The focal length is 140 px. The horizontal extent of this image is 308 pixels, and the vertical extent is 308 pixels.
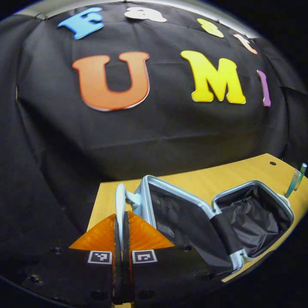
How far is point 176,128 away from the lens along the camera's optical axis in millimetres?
522

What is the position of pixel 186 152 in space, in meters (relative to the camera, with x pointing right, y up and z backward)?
(0.139, 0.007, -0.568)

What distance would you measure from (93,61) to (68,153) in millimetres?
431

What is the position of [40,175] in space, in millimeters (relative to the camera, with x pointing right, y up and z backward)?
(-407, -92, -360)

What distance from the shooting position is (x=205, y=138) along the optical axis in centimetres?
56.3

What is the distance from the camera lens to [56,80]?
1.122 feet

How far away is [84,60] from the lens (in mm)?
355

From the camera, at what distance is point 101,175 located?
524 mm

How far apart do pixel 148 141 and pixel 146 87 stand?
0.234 metres

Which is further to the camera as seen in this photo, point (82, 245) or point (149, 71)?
point (149, 71)

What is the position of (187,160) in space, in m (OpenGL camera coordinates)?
(0.149, -0.030, -0.583)

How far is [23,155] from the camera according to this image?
1.017 ft

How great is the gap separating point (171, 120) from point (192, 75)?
0.802ft

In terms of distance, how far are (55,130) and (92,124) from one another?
0.496ft

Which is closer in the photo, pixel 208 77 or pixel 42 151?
pixel 42 151

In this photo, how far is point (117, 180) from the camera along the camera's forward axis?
0.547 meters

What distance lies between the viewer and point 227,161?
2.097ft

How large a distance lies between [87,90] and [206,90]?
477 mm

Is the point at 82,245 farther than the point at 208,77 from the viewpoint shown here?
No

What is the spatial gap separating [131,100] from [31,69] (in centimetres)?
47.4

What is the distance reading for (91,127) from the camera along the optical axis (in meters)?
0.445
